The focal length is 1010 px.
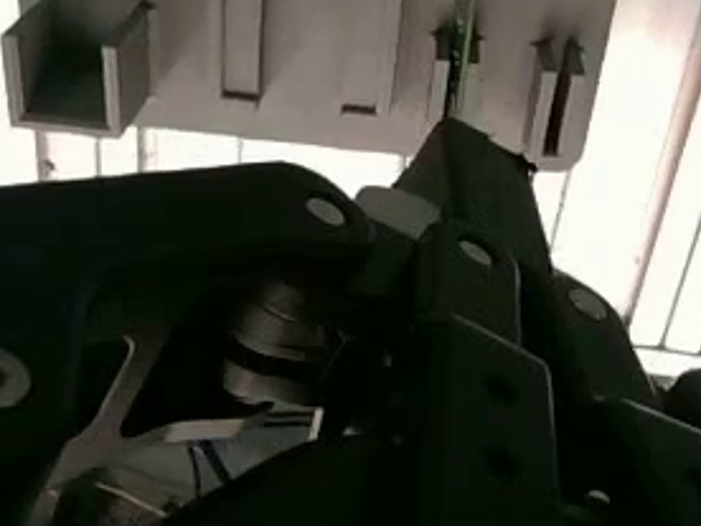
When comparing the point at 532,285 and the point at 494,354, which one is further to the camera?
the point at 532,285

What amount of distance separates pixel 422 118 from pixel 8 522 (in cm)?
30.1

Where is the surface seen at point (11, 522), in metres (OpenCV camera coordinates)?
(-0.025, 0.019, 0.077)

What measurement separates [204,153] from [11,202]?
0.303 metres

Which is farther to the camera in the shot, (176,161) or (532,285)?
(176,161)

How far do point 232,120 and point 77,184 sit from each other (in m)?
0.277

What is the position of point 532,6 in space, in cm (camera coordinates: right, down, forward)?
(6.2, -8.8, 34.1)

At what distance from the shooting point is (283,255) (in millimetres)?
109

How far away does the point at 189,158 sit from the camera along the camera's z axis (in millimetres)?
395

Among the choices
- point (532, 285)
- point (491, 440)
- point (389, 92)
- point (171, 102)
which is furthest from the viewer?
point (171, 102)

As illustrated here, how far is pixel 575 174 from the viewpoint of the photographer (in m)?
0.382

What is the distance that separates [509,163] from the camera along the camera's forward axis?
0.167m

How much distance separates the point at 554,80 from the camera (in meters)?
0.330

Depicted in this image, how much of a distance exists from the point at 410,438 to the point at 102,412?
3.2 centimetres

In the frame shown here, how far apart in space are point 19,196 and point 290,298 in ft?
0.106

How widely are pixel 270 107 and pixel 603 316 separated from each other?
0.832 feet

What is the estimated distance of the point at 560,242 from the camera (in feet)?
1.313

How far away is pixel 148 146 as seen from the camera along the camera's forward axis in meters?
0.395

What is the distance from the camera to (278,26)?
13.84 inches

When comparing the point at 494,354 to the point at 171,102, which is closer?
the point at 494,354

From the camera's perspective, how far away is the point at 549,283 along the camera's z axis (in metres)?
0.135

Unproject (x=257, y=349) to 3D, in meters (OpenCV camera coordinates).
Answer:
(-0.010, 0.010, 0.115)

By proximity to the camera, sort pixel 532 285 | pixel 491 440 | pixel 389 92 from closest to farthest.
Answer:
pixel 491 440 < pixel 532 285 < pixel 389 92
